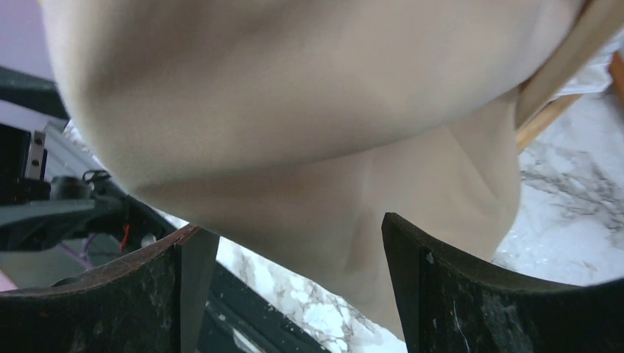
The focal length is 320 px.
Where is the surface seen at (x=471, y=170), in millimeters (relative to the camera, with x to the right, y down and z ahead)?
(130, -7, 262)

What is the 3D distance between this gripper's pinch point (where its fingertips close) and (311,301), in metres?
0.323

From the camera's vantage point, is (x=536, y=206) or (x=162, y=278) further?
(x=536, y=206)

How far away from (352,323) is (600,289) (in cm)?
41.5

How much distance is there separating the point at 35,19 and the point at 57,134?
21.2 centimetres

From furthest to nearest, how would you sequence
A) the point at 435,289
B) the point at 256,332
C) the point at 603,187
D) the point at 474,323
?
1. the point at 256,332
2. the point at 603,187
3. the point at 435,289
4. the point at 474,323

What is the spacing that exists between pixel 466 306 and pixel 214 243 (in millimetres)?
103

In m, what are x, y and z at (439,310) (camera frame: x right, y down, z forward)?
(0.033, 0.034, 0.082)

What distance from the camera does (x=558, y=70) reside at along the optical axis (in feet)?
0.596

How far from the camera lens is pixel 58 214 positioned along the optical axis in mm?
229

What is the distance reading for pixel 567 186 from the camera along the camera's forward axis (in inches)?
14.42

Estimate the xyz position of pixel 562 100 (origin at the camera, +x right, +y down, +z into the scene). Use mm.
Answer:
(265, -83, 335)

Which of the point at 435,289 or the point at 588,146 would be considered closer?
the point at 435,289

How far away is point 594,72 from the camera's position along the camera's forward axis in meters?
0.286

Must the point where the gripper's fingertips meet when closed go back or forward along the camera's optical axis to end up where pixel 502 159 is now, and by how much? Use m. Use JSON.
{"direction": "forward", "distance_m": 0.107}

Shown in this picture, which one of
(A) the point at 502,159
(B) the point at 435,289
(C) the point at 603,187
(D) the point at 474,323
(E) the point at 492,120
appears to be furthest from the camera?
(C) the point at 603,187

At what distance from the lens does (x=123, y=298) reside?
0.072 metres

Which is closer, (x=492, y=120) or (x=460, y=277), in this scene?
(x=460, y=277)

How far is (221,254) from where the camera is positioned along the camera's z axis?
0.489m

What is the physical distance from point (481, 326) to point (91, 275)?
0.089 meters

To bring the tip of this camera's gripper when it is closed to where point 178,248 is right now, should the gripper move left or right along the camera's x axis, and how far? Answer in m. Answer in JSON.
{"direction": "left", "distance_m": 0.038}

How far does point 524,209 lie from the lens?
37.6 cm

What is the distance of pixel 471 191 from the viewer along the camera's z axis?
26.8 cm

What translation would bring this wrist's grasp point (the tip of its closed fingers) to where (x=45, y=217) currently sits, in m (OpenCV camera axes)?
(-0.186, 0.009, 0.076)

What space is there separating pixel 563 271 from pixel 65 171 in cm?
82.0

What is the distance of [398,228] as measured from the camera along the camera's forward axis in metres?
0.122

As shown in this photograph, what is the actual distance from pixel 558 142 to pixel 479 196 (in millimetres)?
192
